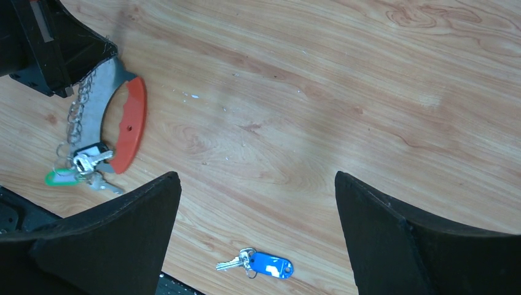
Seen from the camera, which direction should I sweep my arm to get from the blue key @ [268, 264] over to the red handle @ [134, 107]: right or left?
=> Left
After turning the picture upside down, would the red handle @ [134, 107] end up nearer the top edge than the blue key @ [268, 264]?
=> No
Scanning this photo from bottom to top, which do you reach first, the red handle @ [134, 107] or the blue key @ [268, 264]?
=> The blue key
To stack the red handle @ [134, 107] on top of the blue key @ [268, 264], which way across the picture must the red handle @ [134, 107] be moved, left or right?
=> Right
